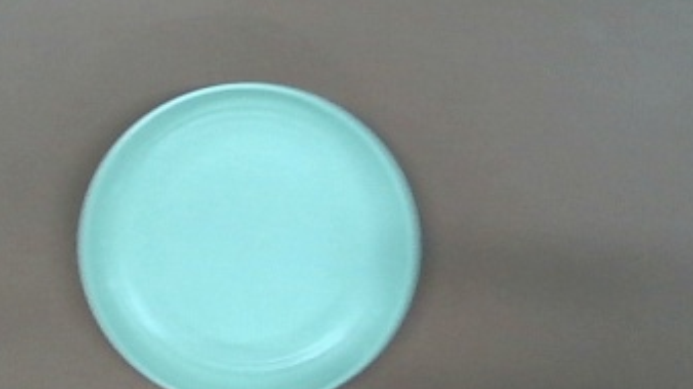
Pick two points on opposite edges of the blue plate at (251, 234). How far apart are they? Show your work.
Real span ≈ 20.0 cm
Edge pixels: (78, 246), (419, 246)
Span in the image = 419 − 78 = 341 px
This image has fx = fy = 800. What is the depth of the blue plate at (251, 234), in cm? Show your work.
Depth = focal length × real span / span in the image = 800 × 20.0 / 341 = 46.9 cm
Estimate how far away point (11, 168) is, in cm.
48.5
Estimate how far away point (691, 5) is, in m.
0.44
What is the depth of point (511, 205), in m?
0.48
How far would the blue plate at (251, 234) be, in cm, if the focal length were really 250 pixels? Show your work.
Depth = focal length × real span / span in the image = 250 × 20.0 / 341 = 14.7 cm
